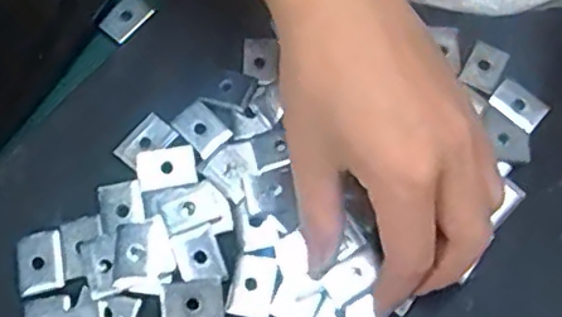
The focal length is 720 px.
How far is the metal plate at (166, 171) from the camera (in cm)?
35.5
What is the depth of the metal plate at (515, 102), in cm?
38.0
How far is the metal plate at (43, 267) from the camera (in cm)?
33.7
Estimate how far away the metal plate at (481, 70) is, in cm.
38.8
